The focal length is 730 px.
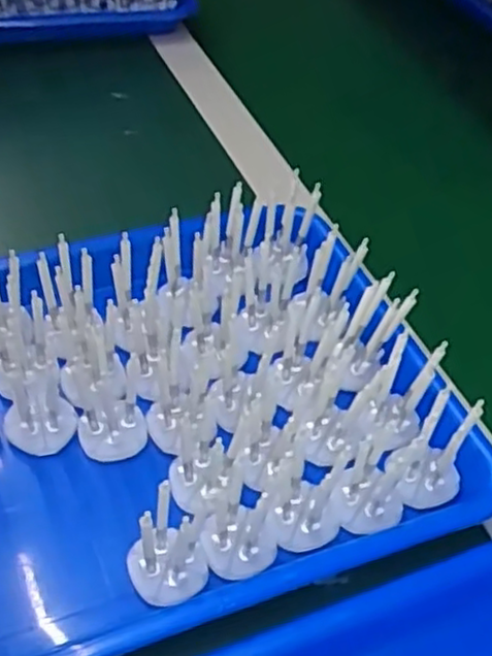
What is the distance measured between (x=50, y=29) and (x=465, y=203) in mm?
534

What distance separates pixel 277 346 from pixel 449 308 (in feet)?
2.051

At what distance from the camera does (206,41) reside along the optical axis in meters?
0.692

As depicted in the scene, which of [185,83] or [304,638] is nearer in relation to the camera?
[304,638]

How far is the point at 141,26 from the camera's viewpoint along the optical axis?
2.191 ft

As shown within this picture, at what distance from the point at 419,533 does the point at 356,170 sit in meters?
0.619

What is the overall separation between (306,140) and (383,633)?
0.644 meters

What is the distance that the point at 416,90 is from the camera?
2.687ft

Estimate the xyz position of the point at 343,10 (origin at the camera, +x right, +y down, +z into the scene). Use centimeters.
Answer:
(9.2, -29.8, 73.6)

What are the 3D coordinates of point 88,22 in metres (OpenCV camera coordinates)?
(-0.138, -0.262, 0.655)

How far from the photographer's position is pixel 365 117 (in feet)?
2.758

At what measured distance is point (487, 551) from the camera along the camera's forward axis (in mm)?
339

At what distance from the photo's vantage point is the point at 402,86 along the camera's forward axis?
2.664 ft

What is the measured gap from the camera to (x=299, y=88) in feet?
2.598

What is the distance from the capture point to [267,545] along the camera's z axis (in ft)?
1.152

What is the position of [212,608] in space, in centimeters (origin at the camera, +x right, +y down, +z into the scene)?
(-1.4, 12.3, 30.6)

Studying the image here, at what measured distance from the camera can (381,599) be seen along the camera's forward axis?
315 mm

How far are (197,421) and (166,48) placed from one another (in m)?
0.419

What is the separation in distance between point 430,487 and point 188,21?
18.52 inches
